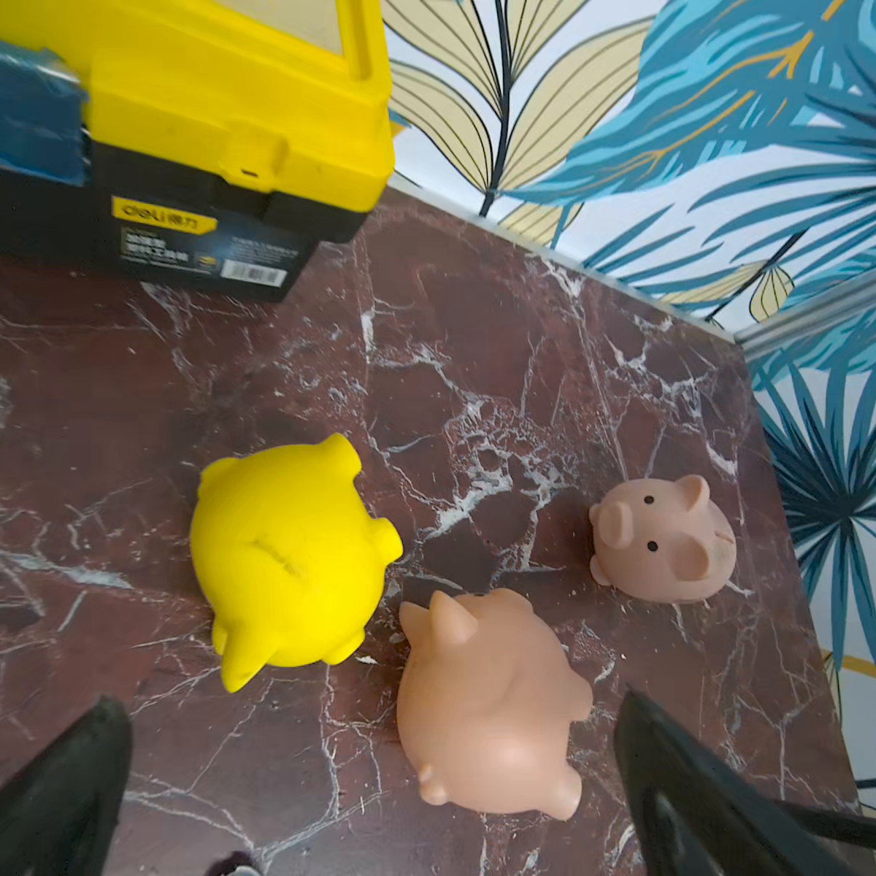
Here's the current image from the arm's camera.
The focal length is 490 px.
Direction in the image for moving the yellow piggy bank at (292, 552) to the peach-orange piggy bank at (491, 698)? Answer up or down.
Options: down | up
down
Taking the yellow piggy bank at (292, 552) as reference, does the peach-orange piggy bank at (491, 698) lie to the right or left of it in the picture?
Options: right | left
right
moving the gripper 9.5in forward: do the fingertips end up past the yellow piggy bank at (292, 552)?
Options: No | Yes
Yes
